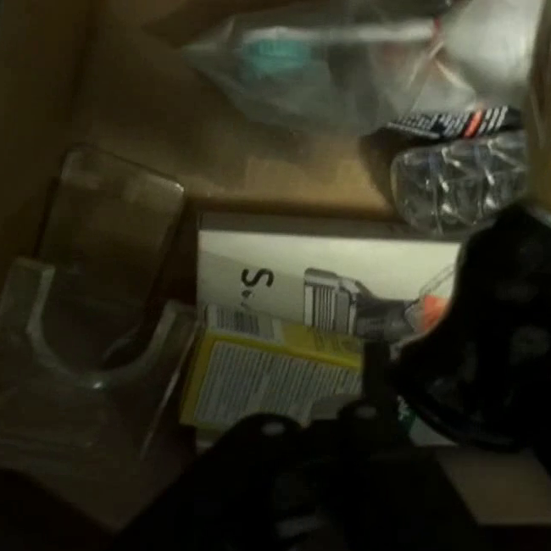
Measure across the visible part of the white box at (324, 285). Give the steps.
True size ≈ 4.9 cm
Edges: (321, 328), (331, 218)
Size in pixels = √((331 - 321)² + (328 - 218)²) = 110 px
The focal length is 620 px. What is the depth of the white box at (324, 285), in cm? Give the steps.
Depth = focal length × true size / size in pixels = 620 × 4.9 / 110 = 27.6 cm
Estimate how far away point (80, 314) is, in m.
0.288
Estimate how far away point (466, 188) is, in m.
0.264
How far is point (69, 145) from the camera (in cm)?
25.2
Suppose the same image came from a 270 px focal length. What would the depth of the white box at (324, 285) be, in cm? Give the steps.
Depth = focal length × true size / size in pixels = 270 × 4.9 / 110 = 12.0 cm
